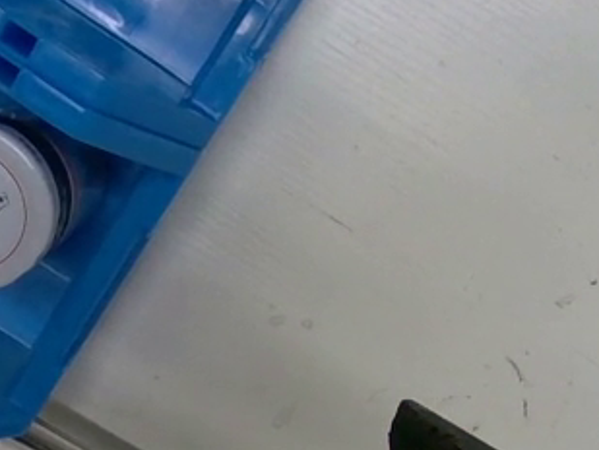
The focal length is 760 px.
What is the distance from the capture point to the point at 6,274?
0.26 m

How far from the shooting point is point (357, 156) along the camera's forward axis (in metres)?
0.36

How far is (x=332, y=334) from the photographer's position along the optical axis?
372 mm

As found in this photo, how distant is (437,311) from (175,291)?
0.13 meters

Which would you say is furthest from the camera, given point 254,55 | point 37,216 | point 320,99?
point 320,99

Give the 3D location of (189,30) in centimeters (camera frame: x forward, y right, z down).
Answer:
(33.9, -4.9, -8.4)

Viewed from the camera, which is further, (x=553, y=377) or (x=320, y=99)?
(x=553, y=377)

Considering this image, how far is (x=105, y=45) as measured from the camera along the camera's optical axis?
30.4 cm

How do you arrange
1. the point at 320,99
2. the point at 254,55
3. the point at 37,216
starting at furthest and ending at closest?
the point at 320,99 → the point at 254,55 → the point at 37,216

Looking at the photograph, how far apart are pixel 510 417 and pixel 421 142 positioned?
0.14m

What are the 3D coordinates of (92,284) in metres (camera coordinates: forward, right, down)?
(0.311, -0.087, 0.024)

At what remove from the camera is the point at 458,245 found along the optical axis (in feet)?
1.20

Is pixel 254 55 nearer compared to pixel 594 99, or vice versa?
pixel 254 55

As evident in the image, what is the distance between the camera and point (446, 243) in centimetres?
36.5

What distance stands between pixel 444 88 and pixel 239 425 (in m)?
0.19

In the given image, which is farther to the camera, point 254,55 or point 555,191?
point 555,191

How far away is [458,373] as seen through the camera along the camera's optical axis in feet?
1.24

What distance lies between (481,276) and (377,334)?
0.181 feet

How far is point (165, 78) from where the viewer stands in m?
0.34

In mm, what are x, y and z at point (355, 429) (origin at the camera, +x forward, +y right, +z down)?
(383, 28, 104)

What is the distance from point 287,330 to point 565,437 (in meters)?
0.15

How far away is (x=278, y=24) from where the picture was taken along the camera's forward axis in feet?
0.96

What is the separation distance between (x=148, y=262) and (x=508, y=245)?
16.8 cm
